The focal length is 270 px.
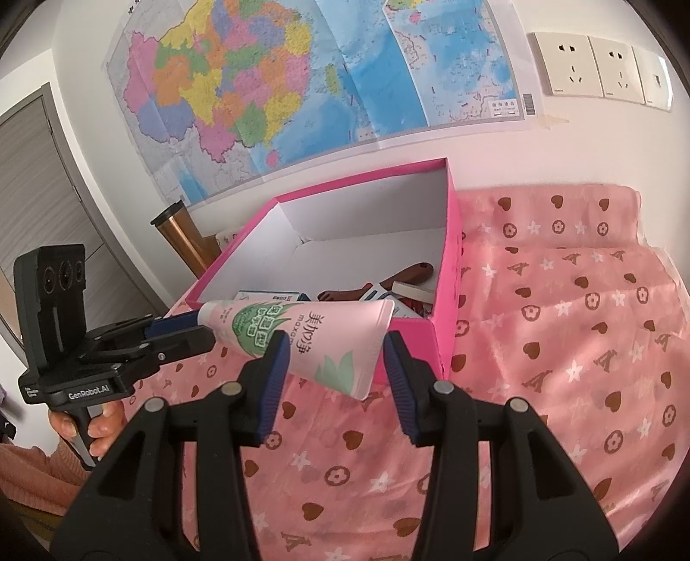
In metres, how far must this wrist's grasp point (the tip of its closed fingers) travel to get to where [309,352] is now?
0.014

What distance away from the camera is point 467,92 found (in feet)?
0.789

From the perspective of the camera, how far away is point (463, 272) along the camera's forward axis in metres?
0.290

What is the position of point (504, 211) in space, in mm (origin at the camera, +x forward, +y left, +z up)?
(292, -224, 78)

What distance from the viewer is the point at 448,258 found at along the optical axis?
18.8 cm

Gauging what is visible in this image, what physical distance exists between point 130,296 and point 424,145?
5.118ft

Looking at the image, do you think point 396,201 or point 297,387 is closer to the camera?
point 297,387

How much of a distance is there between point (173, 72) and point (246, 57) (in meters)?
0.227

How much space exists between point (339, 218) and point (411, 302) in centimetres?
22.4

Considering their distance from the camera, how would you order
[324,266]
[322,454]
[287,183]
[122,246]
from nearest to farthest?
[322,454]
[324,266]
[287,183]
[122,246]

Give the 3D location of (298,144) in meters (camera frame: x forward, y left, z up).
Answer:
(0.400, 0.060, 0.208)

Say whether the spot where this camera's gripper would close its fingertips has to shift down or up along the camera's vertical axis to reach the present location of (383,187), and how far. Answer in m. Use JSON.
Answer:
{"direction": "up", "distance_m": 0.153}

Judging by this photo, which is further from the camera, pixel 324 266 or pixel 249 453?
pixel 324 266

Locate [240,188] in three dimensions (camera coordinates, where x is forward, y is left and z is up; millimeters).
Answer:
(525, 200, 177)

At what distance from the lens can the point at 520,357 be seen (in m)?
0.183

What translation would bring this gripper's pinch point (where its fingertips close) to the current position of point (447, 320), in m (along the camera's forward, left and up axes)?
(0.060, -0.086, -0.001)

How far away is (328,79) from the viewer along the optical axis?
0.303 meters

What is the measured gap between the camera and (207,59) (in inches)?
13.02

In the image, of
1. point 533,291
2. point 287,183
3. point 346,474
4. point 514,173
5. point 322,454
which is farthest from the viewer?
point 287,183

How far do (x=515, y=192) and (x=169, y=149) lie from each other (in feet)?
2.440

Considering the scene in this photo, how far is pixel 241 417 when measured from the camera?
6.7 cm

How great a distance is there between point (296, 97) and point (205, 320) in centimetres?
34.2

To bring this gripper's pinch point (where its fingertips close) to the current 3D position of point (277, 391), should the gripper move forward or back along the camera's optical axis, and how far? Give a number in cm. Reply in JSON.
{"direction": "back", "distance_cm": 4.2}

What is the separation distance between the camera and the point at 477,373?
19.5 cm

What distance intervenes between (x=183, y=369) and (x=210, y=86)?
508mm

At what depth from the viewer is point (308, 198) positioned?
417 millimetres

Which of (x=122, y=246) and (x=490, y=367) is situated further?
(x=122, y=246)
